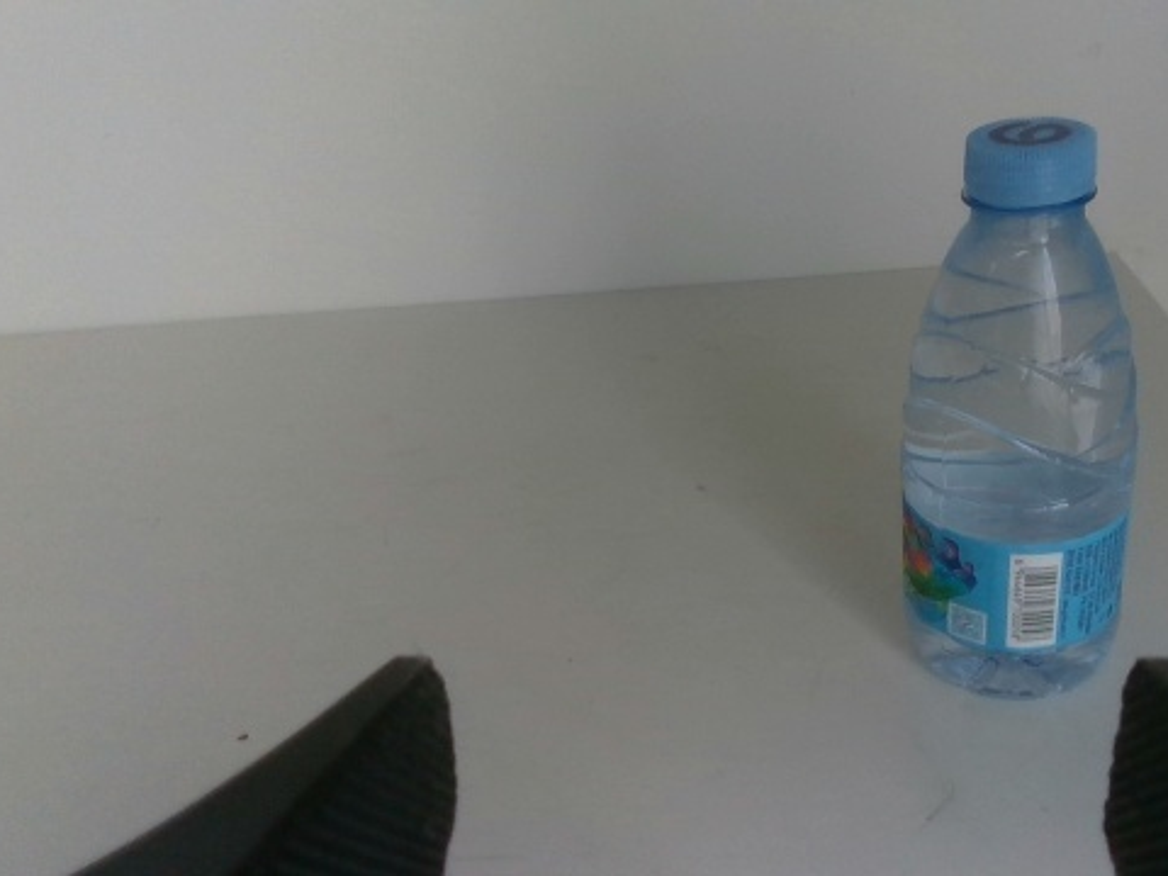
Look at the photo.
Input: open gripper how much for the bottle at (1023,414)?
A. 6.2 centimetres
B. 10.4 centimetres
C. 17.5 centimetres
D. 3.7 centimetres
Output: A
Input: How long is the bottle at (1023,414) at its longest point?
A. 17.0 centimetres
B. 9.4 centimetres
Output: A
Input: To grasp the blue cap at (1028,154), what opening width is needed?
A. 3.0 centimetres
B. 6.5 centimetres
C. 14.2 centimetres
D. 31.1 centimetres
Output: A
